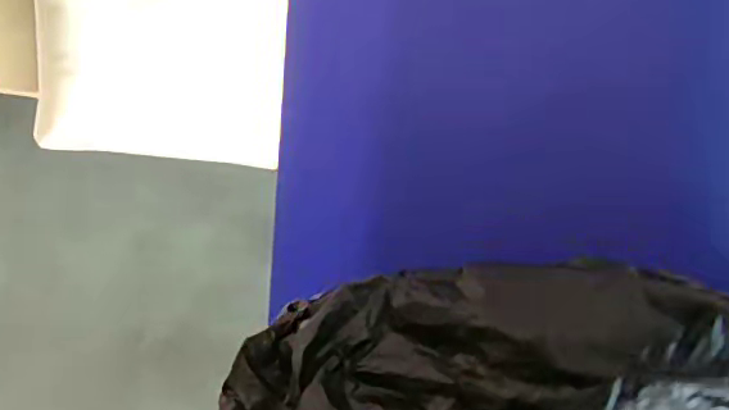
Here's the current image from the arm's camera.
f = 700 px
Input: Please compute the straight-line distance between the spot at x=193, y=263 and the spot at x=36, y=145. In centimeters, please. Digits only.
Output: 20.1
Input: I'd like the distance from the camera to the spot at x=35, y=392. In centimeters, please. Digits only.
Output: 56.8
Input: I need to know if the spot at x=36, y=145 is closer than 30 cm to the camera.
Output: no
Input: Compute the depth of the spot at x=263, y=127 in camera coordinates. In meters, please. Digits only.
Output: 0.787
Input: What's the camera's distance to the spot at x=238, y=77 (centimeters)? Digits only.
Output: 75.8
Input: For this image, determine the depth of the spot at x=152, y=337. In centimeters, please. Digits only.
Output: 66.5
